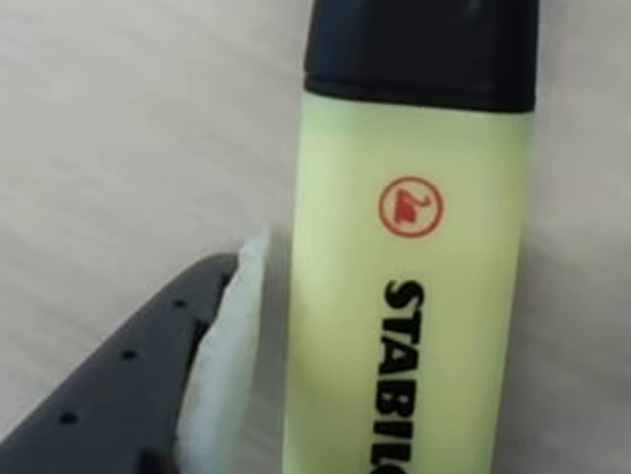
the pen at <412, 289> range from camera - 11 centimeters
